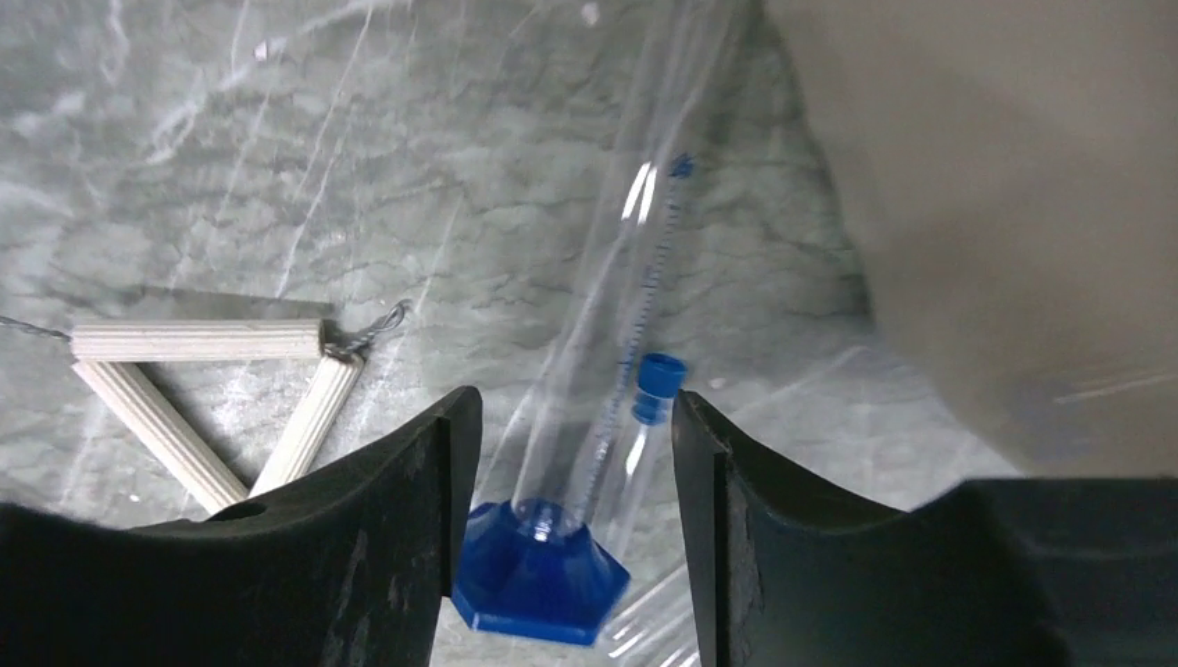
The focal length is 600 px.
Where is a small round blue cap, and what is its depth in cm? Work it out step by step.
Position in the image: (660, 368)
Endpoints: (639, 368), (683, 383)
Span in pixels = √((683 − 639)² + (383 − 368)²) = 46 px
Physical span ≈ 1.3 cm
Distance from the camera = focal length × physical span ÷ span in pixels = 600 × 1.3 ÷ 46 = 17.0 cm
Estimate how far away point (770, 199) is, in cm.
16.9
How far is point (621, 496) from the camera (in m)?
0.193
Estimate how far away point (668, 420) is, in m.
0.187
